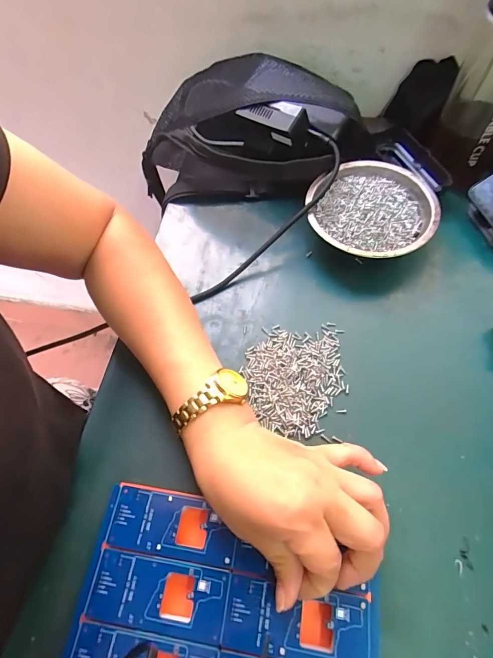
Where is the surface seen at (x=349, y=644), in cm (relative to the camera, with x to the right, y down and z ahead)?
(6.2, 19.1, 22.8)

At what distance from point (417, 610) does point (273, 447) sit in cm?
14.6

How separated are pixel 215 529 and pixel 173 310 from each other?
162mm

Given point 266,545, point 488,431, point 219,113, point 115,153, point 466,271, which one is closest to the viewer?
point 266,545

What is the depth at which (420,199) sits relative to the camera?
39.3cm

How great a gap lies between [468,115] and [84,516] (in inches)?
20.78

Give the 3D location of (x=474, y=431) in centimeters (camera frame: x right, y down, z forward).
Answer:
(18.4, 8.2, 30.4)

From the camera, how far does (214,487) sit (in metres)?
0.232

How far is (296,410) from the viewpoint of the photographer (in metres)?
0.315

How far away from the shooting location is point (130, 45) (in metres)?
0.517

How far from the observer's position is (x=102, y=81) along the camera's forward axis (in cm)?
57.1

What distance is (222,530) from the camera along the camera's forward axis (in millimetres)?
261

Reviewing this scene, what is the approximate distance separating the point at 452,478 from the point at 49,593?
0.304 m

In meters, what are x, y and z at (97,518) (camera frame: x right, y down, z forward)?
(-0.113, 0.144, 0.287)

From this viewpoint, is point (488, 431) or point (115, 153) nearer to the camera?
point (488, 431)

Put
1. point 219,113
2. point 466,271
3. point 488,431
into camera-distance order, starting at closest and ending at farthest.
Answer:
point 488,431
point 466,271
point 219,113

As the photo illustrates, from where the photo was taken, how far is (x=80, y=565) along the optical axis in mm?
273

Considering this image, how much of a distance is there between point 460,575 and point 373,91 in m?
0.508

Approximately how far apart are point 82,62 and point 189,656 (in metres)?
0.707

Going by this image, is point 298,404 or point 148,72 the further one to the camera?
point 148,72

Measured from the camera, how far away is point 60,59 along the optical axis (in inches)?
22.11

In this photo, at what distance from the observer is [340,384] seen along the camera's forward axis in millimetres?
325
